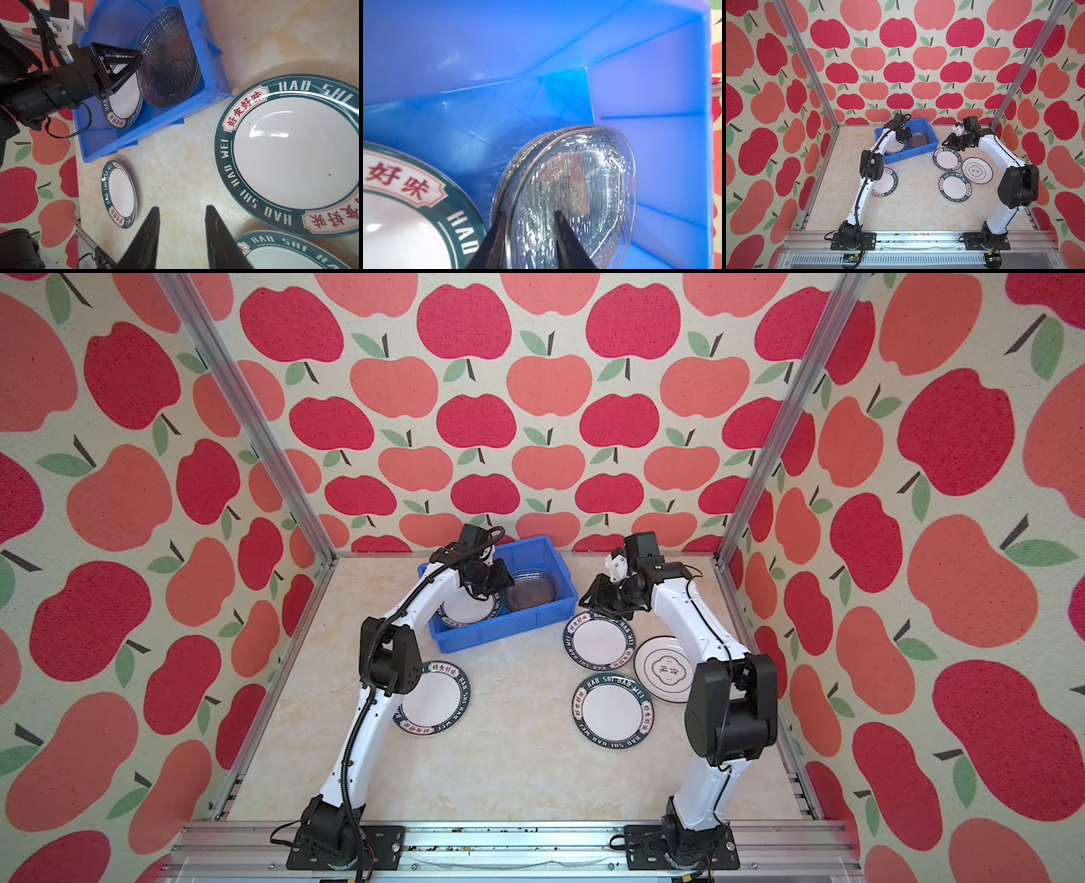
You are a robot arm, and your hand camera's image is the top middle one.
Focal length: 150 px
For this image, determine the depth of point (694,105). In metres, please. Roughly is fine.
0.12 metres.
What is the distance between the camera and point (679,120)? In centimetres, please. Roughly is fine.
13 centimetres.
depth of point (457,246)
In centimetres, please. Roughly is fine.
9 centimetres.
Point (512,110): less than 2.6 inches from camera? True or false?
False.
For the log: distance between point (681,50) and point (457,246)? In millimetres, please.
203 millimetres.
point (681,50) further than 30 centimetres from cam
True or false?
False.
